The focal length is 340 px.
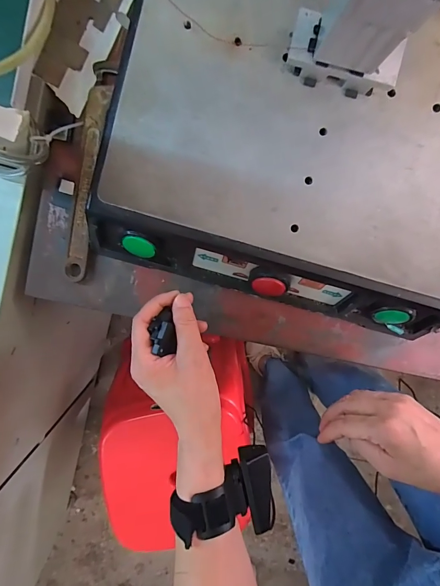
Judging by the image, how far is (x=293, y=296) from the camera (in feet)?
1.300

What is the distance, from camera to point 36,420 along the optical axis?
57.8 cm

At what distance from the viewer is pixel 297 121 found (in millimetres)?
312

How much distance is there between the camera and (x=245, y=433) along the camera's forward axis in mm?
640

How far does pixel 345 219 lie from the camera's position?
12.61 inches

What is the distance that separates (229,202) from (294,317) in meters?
0.175

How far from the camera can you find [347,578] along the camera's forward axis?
1.432 ft

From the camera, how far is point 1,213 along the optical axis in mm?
393

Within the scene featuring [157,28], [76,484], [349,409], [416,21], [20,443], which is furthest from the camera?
[76,484]

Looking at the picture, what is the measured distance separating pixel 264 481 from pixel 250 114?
13.21 inches

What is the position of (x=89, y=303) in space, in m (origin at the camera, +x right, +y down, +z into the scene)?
(-0.150, 0.012, 0.396)

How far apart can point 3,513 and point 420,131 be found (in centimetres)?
74.1

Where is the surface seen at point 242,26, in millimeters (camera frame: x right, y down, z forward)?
(20, -234, 300)

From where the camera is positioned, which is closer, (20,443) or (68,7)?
(68,7)

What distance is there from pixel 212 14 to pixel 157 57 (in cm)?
6.0

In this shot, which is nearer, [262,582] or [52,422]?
[52,422]

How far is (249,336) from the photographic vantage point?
0.412m

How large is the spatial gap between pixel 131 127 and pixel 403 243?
0.894 ft

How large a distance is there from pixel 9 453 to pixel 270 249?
47.8 centimetres

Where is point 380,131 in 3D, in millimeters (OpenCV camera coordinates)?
(149, -150, 317)

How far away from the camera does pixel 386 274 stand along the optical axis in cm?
32.7

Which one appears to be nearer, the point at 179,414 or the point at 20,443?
the point at 179,414

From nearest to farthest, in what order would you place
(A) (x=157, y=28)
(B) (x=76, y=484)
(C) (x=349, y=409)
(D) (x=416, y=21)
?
(D) (x=416, y=21) < (A) (x=157, y=28) < (C) (x=349, y=409) < (B) (x=76, y=484)
